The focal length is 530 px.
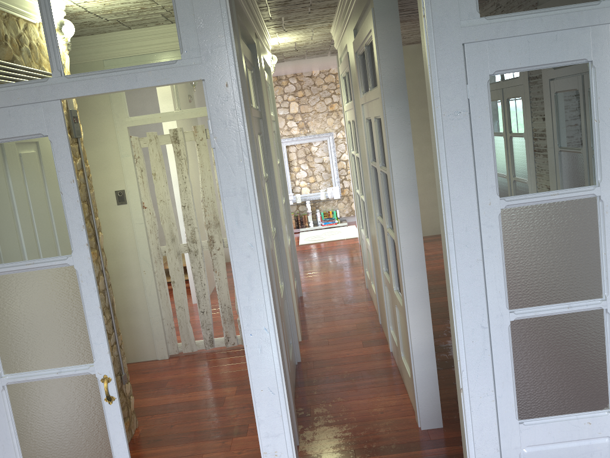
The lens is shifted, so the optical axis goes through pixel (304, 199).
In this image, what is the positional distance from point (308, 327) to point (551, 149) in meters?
3.76

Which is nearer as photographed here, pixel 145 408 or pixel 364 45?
pixel 364 45

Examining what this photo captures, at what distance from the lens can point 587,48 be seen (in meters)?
1.85

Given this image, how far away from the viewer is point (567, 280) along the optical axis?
1.98 metres

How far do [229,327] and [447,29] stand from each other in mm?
3816

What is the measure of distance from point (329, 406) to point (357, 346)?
3.22ft

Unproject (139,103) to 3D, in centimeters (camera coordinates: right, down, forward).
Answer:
(-257, -149, 817)

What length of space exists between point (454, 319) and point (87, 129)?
383cm

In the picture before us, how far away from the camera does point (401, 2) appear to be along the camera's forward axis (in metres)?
4.90

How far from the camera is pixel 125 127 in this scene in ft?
15.3

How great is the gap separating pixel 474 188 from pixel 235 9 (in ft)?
5.89

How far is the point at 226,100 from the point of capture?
1865 mm

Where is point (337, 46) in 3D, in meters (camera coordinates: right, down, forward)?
(0.36, -1.67, 5.77)

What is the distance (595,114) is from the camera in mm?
1889

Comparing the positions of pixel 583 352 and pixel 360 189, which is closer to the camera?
pixel 583 352

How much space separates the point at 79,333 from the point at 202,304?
2977 millimetres

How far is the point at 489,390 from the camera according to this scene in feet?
6.60

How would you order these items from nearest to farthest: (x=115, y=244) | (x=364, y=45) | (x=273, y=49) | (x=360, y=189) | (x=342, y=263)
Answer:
(x=364, y=45) < (x=115, y=244) < (x=360, y=189) < (x=273, y=49) < (x=342, y=263)

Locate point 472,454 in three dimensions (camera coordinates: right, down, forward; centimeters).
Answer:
(65, 99, 206)

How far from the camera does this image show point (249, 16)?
3.78 m

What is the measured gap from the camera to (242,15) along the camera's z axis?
3339 mm

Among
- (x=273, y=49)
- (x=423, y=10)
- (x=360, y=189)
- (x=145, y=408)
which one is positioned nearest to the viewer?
(x=423, y=10)

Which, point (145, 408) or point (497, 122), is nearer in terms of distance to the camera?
point (497, 122)
